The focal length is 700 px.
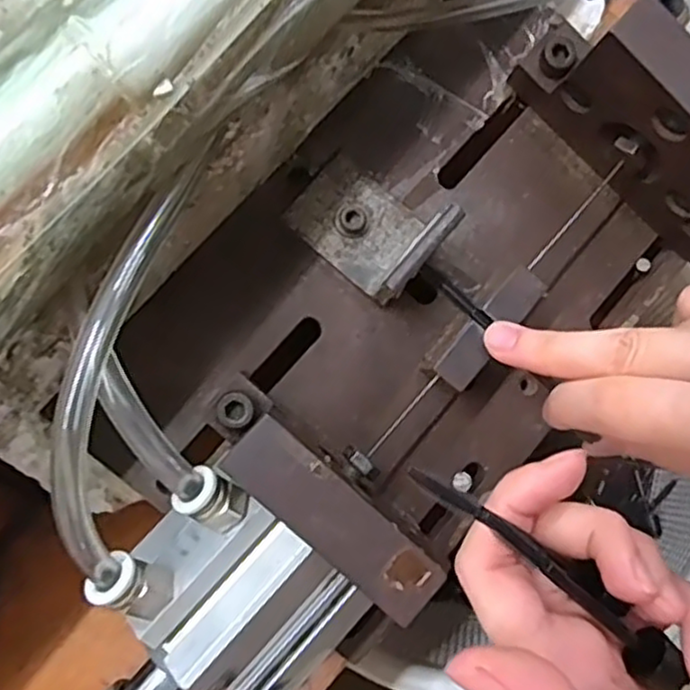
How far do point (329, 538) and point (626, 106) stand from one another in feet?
0.565

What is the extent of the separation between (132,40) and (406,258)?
0.094m

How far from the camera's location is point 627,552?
0.608ft

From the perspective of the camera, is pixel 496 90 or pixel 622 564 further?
pixel 496 90

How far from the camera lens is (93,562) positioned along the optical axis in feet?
0.640

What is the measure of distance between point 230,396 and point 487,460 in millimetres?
103

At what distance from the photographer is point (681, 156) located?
225mm

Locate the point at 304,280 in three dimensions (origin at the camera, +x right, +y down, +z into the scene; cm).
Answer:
(-1.3, -2.4, 26.8)

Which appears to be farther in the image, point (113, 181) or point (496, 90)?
point (496, 90)

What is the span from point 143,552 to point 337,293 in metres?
0.112

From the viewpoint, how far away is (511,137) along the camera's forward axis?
27.5cm

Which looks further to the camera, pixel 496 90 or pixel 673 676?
pixel 496 90

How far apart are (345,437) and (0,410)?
0.407ft

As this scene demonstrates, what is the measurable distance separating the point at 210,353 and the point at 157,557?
0.079 metres

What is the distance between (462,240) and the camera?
272 millimetres

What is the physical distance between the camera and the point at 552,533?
19.6 cm

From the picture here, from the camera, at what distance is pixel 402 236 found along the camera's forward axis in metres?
0.266

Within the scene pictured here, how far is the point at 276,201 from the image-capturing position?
269 millimetres

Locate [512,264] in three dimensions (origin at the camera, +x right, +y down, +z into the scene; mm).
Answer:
(68, -32, 272)

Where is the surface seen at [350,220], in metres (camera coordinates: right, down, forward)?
(0.004, -0.046, 0.259)

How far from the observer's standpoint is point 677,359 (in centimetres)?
18.8
